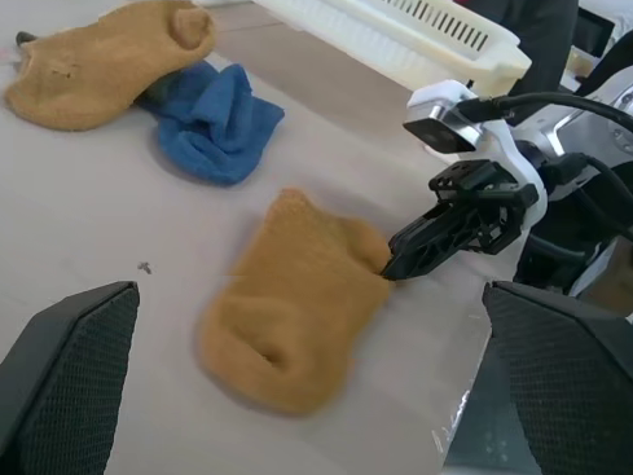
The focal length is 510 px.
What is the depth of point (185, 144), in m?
0.34
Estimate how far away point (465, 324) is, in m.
0.33
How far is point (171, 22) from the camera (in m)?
0.39
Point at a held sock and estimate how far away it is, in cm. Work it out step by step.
Location: (295, 299)
Opposite edges: (229, 271), (359, 338)
Span in the image = √((359 − 229)² + (338 − 271)²) = 146 px
Physical span ≈ 8.1 cm
Depth = focal length × physical span ÷ span in the image = 510 × 8.1 ÷ 146 = 28.3 cm
